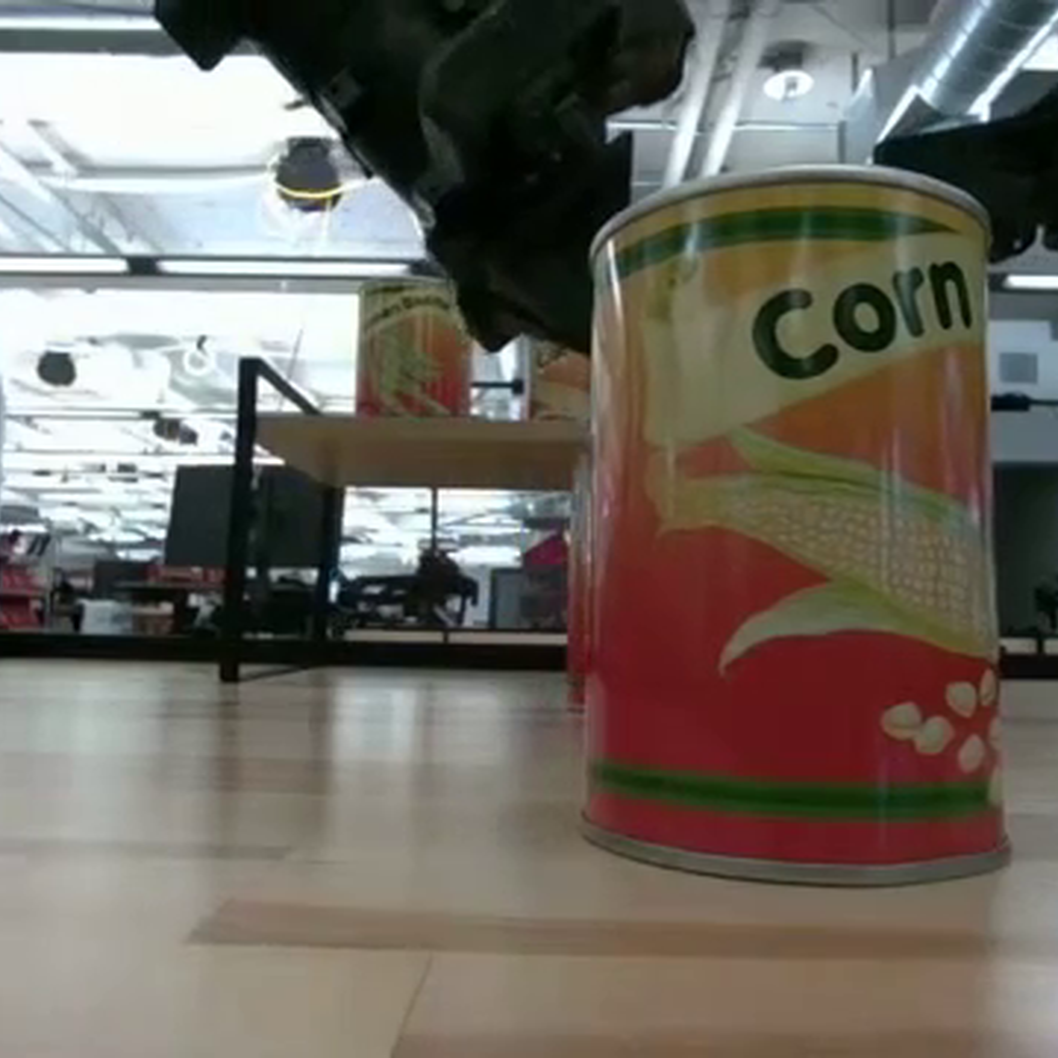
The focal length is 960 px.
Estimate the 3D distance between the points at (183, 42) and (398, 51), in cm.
8.4
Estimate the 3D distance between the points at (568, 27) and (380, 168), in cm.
10.7
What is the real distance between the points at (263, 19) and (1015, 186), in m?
0.310
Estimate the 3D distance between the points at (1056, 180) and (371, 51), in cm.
28.5
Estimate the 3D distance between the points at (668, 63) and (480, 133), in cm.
13.5
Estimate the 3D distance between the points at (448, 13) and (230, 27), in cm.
8.7
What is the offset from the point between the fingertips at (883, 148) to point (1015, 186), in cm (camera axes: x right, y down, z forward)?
4.9, 2.5, -2.1
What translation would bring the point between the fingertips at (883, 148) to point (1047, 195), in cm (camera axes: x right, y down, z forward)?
5.9, 3.1, -2.8
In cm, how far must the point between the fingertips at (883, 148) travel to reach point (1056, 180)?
7.4
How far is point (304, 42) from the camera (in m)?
0.300
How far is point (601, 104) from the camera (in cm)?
33.4
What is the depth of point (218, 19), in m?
0.323
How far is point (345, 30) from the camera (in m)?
0.293
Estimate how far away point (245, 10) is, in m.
0.308
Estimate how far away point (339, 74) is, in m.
0.295
